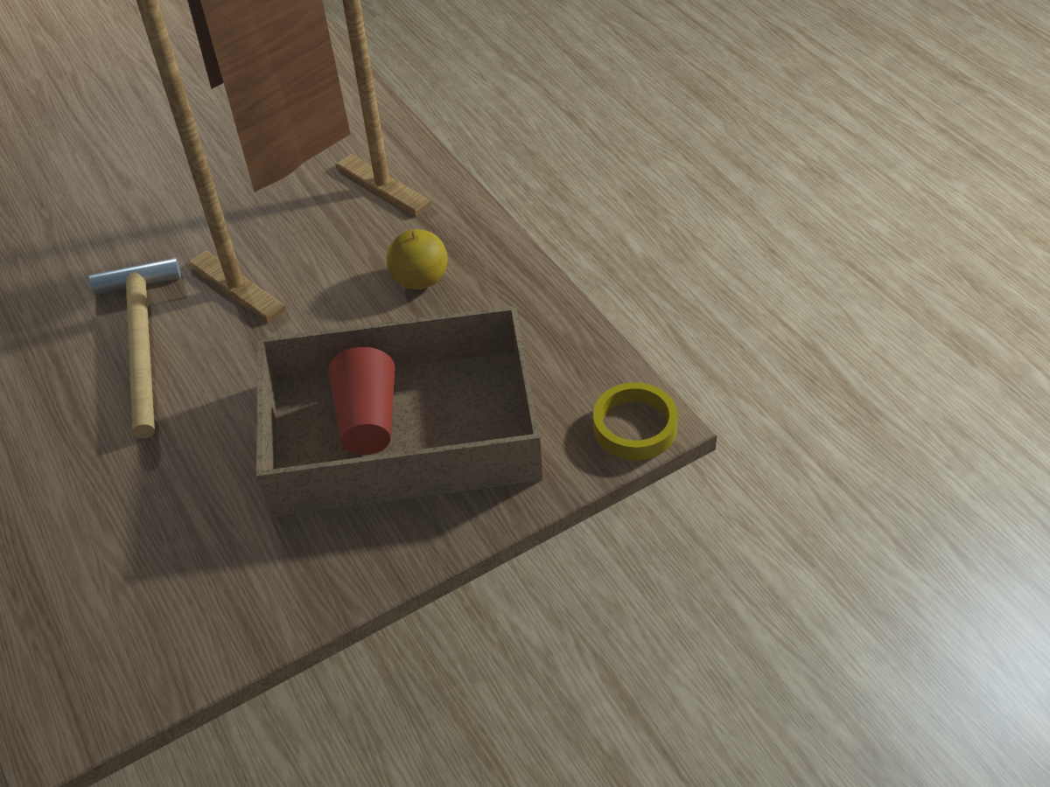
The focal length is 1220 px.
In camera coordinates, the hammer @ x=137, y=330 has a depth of 1.50m.
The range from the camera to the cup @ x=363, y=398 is 1.35m.
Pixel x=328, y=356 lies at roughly 1.44m from the camera.
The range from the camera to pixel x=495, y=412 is 1.42m.
